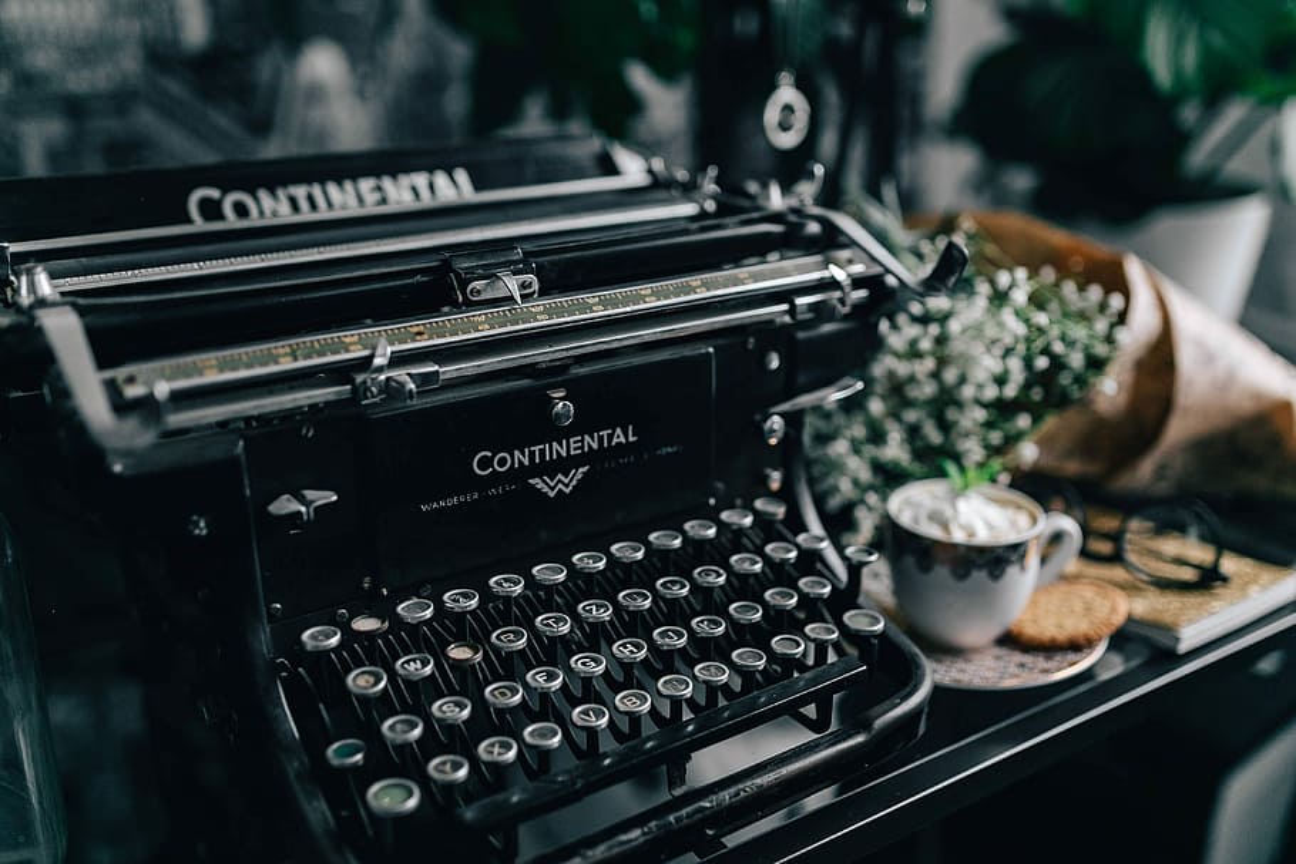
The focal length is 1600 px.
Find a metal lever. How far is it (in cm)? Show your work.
Location: (890, 262)
Edges: (805, 211), (956, 281)
Size in the image = √((956 − 805)² + (281 − 211)²) = 166 px
Real size ≈ 8.6 cm
Distance = focal length × real size ÷ size in the image = 1600 × 8.6 ÷ 166 = 82.9 cm
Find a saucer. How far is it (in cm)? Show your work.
Location: (987, 658)
Edges: (865, 595), (1090, 666)
Size in the image = √((1090 − 865)² + (666 − 595)²) = 236 px
Real size ≈ 12.3 cm
Distance = focal length × real size ÷ size in the image = 1600 × 12.3 ÷ 236 = 83.4 cm
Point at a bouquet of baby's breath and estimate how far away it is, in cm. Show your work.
Location: (960, 377)
Edges: (818, 494), (1100, 286)
Size in the image = √((1100 − 818)² + (494 − 286)²) = 350 px
Real size ≈ 20.8 cm
Distance = focal length × real size ÷ size in the image = 1600 × 20.8 ÷ 350 = 95.1 cm
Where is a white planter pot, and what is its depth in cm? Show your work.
Location: (1199, 245)
Edges: (1075, 229), (1261, 252)
Size in the image = √((1261 − 1075)² + (252 − 229)²) = 187 px
Real size ≈ 14.0 cm
Distance = focal length × real size ÷ size in the image = 1600 × 14.0 ÷ 187 = 119.8 cm
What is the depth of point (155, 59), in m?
1.061
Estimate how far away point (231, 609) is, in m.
0.705
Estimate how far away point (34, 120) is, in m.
1.033
